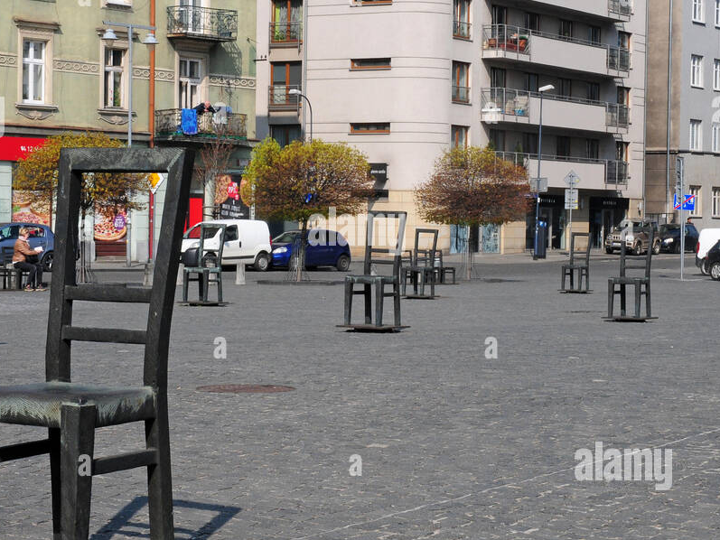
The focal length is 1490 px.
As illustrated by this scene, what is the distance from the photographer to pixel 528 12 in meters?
76.0

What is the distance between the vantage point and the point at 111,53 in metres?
54.2

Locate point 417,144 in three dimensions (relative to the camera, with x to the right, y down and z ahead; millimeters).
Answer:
(2685, -5812, 69270)

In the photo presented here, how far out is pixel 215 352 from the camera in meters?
16.8

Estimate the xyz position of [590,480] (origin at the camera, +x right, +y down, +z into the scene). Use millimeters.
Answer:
(1289, 1181, 8344)

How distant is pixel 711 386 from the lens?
13676 millimetres

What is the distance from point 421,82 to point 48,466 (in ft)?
201

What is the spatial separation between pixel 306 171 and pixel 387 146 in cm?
2518

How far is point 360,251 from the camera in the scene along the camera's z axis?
68.9 meters

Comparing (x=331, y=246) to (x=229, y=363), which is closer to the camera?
(x=229, y=363)

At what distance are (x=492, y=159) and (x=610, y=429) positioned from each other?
41.9 meters

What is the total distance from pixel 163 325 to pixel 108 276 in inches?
1519

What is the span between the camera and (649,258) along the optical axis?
26.1 meters

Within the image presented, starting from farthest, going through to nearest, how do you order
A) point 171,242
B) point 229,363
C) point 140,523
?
point 229,363 → point 140,523 → point 171,242

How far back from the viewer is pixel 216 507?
7.46 m

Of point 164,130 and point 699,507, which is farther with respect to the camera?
point 164,130

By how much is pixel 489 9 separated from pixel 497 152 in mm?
6982

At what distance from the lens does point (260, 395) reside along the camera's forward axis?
12.4 meters

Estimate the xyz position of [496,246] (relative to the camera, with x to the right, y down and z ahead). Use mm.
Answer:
(6867, -1205, 75080)

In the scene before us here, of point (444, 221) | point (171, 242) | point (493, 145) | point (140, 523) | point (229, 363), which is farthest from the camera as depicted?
point (493, 145)

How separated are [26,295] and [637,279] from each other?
14.1 meters

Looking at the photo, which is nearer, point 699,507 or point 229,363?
point 699,507

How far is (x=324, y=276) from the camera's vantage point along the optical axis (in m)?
46.2
